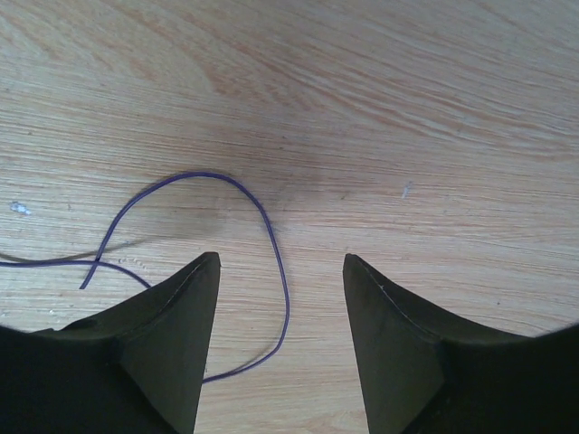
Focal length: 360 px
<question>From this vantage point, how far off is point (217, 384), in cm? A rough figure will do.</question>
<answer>roughly 20cm</answer>
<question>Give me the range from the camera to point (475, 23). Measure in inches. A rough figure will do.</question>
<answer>roughly 6in</answer>
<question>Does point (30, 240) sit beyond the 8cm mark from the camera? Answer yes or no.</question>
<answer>yes</answer>
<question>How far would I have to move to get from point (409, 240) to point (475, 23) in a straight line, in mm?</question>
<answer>roughly 111mm</answer>
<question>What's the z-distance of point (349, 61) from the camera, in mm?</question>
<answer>roughly 151mm</answer>
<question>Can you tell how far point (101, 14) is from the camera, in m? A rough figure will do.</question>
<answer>roughly 0.12m</answer>
